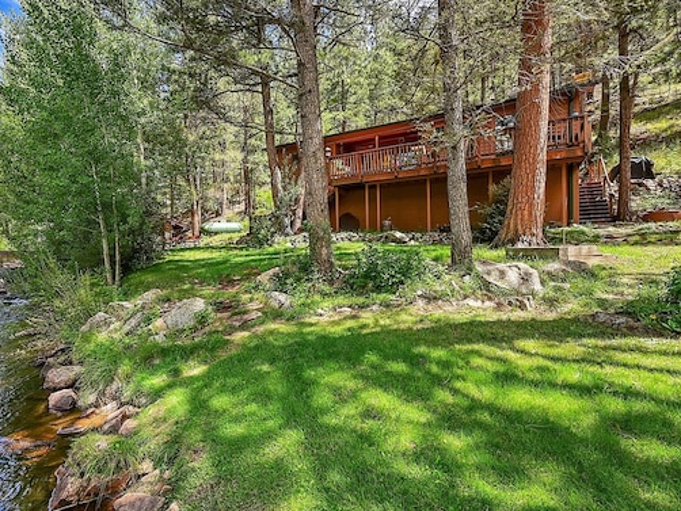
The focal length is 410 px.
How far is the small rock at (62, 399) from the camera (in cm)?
491.0
